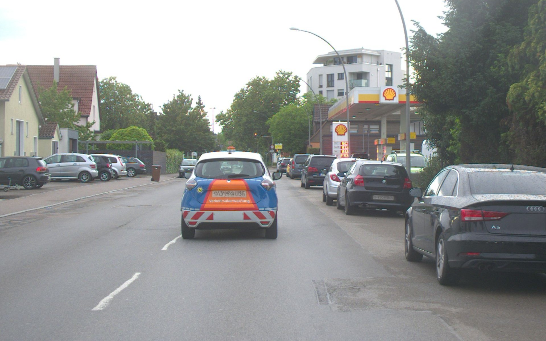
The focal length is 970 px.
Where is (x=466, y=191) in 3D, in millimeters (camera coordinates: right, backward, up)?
(2271, -11309, -283)

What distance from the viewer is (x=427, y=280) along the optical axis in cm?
1170

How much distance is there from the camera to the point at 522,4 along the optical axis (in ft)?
81.2

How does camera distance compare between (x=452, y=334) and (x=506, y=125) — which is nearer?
(x=452, y=334)

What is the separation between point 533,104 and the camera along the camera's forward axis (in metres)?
21.8

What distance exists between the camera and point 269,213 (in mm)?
16334

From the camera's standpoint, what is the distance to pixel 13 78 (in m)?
53.7

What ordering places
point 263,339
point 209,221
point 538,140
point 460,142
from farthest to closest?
point 460,142 > point 538,140 > point 209,221 > point 263,339

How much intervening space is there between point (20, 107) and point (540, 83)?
3816cm

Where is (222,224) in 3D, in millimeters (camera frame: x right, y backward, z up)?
(-813, -16295, -953)

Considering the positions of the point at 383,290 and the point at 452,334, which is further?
the point at 383,290

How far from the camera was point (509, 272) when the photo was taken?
10.8m

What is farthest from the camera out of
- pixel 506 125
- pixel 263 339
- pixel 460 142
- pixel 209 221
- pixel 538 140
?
pixel 460 142

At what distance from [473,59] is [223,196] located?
9788 mm

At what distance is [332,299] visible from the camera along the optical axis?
33.9 feet

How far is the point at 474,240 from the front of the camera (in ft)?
34.3

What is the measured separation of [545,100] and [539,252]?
11.5 meters

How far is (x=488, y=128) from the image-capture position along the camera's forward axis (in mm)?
26634

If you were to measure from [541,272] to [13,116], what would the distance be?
1792 inches

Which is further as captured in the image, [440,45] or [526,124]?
[440,45]

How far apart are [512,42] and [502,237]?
46.1 feet

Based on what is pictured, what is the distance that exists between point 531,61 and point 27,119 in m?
39.8

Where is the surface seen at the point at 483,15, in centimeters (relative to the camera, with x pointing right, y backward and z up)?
(547, -2509, 388)
